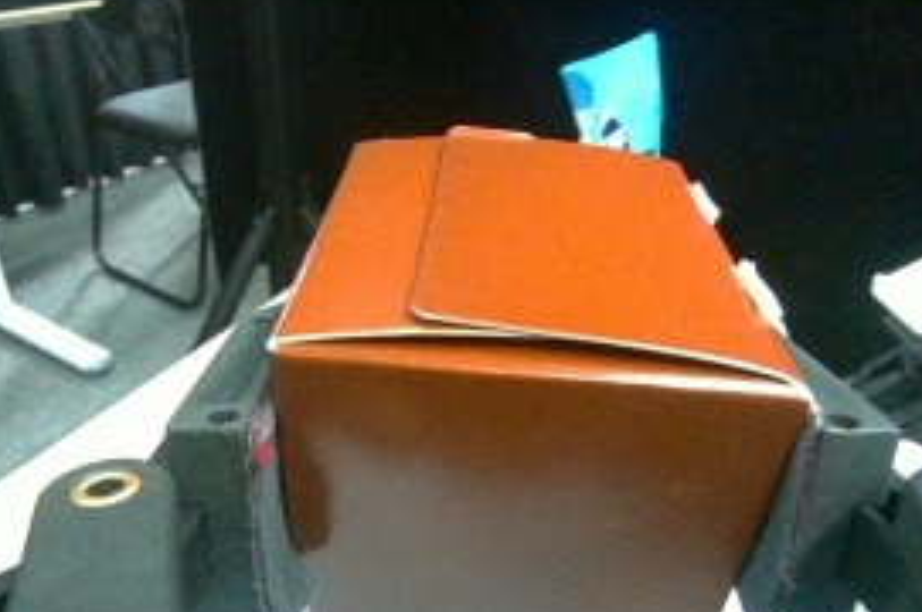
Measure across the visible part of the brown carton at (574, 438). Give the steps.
Physical size ≈ 5.4 cm
Endpoints: (280, 438), (794, 438)
Apparent size = 794 − 280 = 514 px
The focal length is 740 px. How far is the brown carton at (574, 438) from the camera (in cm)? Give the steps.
Distance from the camera = focal length × physical size ÷ apparent size = 740 × 5.4 ÷ 514 = 7.8 cm
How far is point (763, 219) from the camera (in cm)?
118.0
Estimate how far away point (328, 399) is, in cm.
7.7
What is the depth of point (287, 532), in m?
0.09
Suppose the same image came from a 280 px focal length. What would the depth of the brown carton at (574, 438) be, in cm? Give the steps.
Distance from the camera = focal length × physical size ÷ apparent size = 280 × 5.4 ÷ 514 = 2.9 cm
